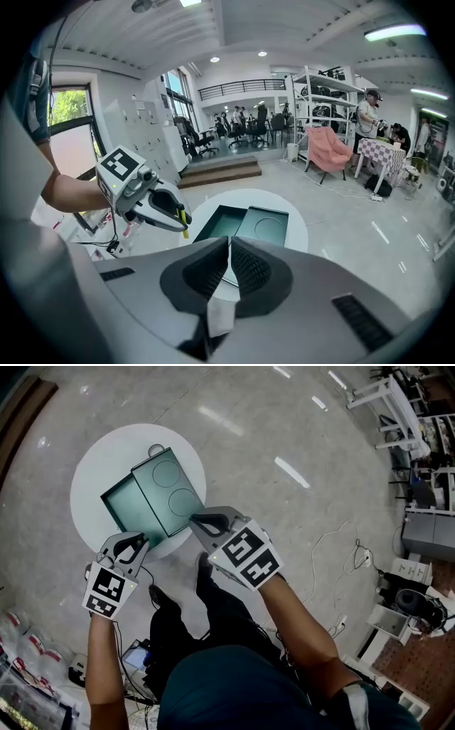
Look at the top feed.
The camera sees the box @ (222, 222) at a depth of 19.6 in.
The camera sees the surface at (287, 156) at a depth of 119.1 in.
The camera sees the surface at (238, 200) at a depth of 24.5 in.
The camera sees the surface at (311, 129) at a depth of 72.6 in.
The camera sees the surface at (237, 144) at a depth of 168.4 in.
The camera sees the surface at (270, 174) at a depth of 98.0 in.
